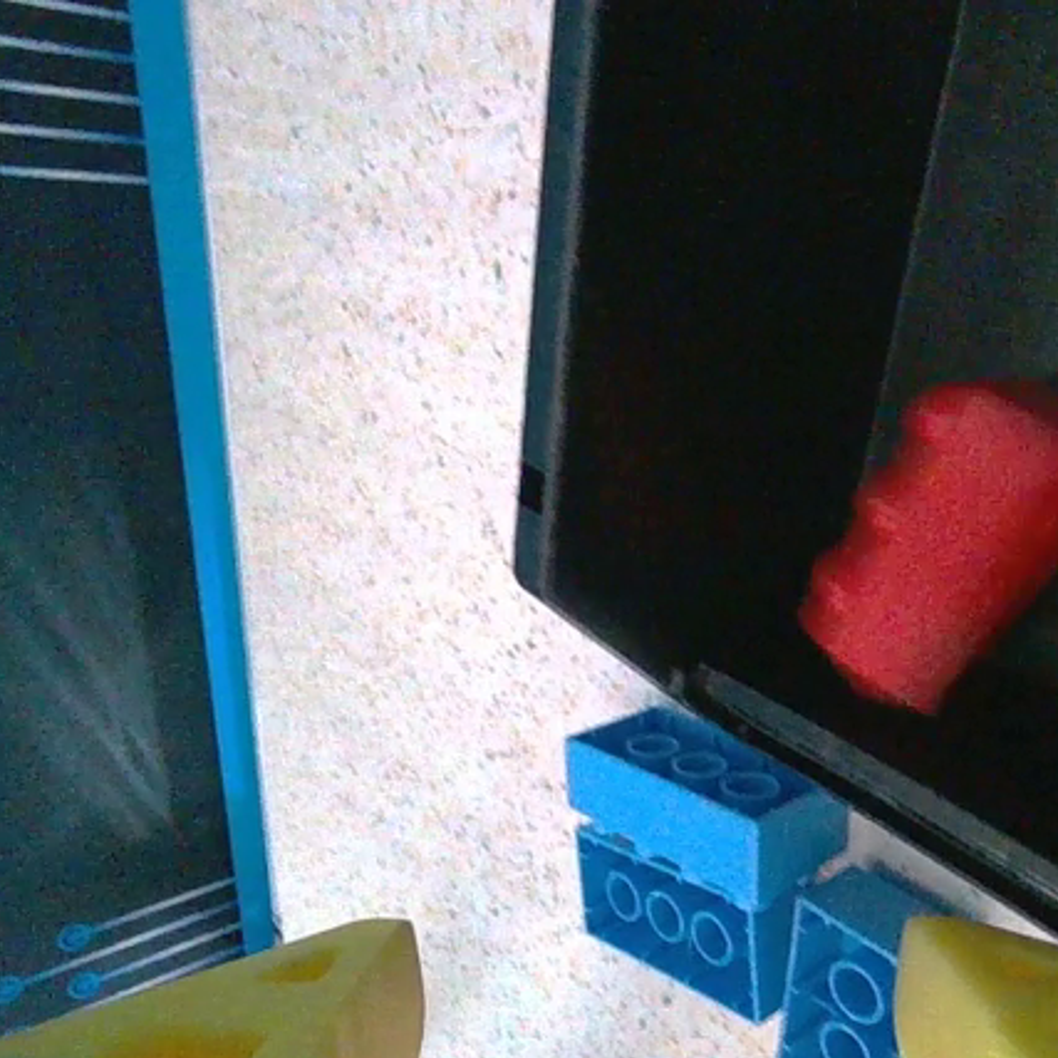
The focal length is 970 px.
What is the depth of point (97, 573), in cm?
53.6
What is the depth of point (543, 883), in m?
0.324
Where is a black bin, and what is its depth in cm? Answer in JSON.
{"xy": [714, 298], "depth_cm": 14.4}
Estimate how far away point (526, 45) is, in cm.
24.5
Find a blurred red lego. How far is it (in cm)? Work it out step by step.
Location: (967, 536)
Opposite edges: (882, 468), (1034, 599)
Apparent size = √((1034 − 882)² + (599 − 468)²) = 201 px
Real size ≈ 3.1 cm
Distance from the camera = focal length × real size ÷ apparent size = 970 × 3.1 ÷ 201 = 15.0 cm
